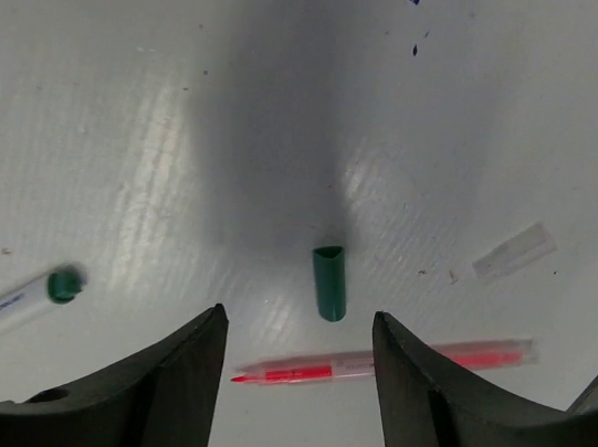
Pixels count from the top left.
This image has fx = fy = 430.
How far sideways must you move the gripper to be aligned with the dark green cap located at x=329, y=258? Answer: About 1.1 centimetres to the right.
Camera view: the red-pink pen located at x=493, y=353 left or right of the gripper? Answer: My answer: right.
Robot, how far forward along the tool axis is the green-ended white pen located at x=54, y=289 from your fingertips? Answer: 1.5 centimetres or so.
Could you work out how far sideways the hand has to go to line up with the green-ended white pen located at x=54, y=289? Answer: Something like 9.4 centimetres to the left.
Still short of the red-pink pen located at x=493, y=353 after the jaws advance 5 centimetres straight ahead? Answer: No.
